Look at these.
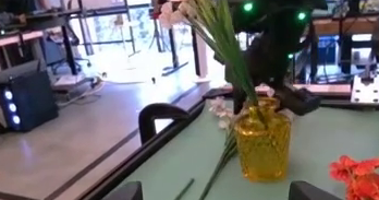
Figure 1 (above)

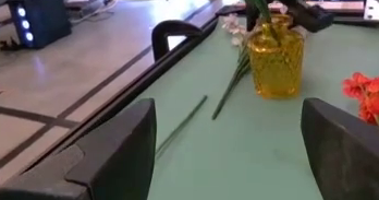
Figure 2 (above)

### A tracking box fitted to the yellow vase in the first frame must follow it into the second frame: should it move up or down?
Up

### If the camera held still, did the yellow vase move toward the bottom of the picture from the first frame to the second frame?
No

